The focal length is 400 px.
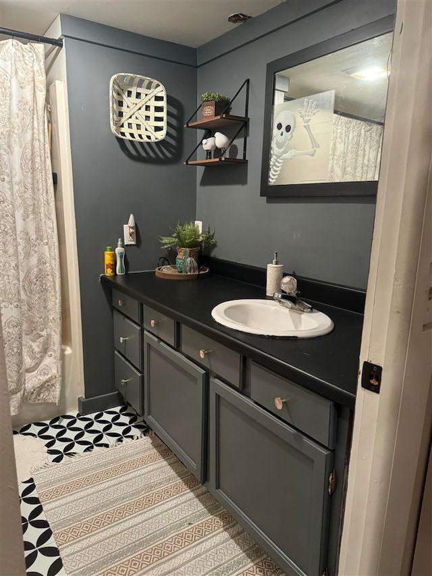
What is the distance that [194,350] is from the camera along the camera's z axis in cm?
161

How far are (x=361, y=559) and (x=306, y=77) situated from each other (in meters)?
1.72

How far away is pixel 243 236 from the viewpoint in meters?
2.21

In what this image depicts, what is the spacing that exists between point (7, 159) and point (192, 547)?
78.1 inches

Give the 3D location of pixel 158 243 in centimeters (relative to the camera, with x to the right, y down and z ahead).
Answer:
(-36, -28, 252)

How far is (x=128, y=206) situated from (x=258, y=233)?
0.81 metres

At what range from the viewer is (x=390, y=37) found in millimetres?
1423

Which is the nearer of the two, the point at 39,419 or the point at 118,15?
the point at 118,15

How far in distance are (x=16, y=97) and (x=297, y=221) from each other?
1.54 metres

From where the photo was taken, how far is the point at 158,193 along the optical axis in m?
2.46

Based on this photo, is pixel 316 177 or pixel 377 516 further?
pixel 316 177

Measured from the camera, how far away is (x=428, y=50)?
628mm

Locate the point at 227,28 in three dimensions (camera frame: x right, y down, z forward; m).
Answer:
(0.06, -1.36, 2.11)

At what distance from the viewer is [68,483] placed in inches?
74.0

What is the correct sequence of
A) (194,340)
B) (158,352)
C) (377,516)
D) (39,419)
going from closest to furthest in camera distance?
(377,516) < (194,340) < (158,352) < (39,419)

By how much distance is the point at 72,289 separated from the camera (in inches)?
92.0

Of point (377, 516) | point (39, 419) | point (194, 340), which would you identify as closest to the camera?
point (377, 516)

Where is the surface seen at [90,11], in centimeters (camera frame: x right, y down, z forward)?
(-62, -135, 198)

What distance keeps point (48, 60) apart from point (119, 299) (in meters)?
1.42

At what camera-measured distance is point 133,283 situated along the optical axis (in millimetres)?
2168

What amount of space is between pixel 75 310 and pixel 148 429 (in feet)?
2.64

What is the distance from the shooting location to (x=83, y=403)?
2418mm

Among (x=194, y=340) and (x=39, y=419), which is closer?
(x=194, y=340)
